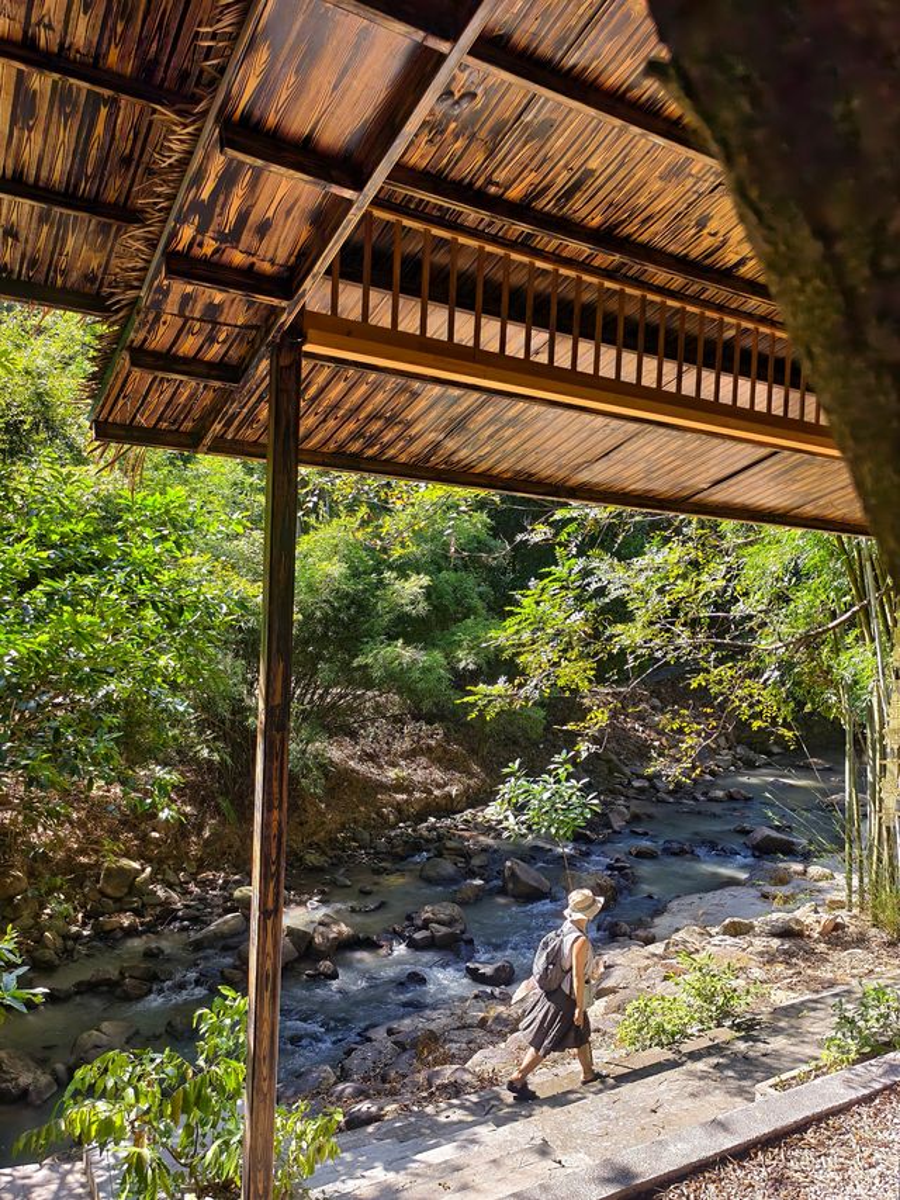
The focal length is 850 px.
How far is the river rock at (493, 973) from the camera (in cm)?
605.1
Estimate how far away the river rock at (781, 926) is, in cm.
602.0
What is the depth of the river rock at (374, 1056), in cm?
488.3
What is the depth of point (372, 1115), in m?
4.059
